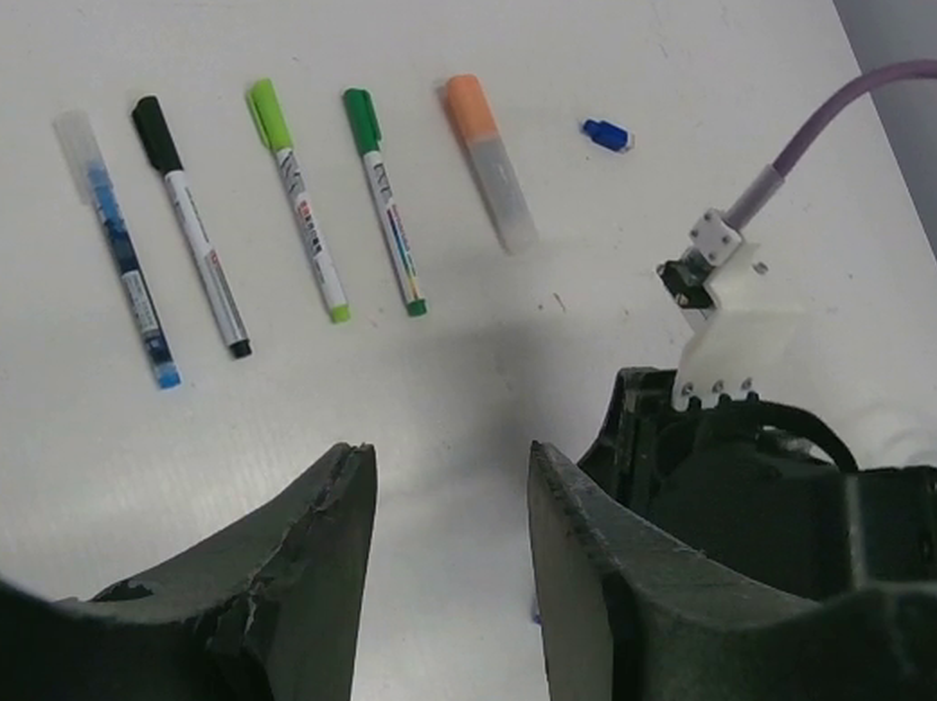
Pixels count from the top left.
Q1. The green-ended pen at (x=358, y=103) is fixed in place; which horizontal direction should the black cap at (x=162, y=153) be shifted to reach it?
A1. right

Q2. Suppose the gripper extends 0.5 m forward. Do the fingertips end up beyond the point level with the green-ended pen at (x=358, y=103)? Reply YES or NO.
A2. YES

